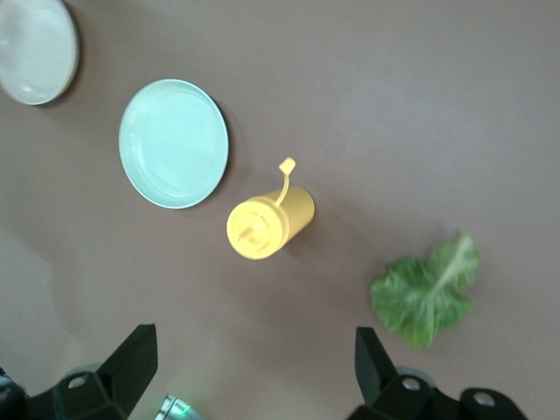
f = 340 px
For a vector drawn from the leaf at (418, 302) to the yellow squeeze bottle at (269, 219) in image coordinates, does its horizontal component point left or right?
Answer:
Left.
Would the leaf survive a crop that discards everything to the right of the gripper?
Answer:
No.
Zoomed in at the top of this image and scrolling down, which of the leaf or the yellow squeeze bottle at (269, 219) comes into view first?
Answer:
The yellow squeeze bottle.
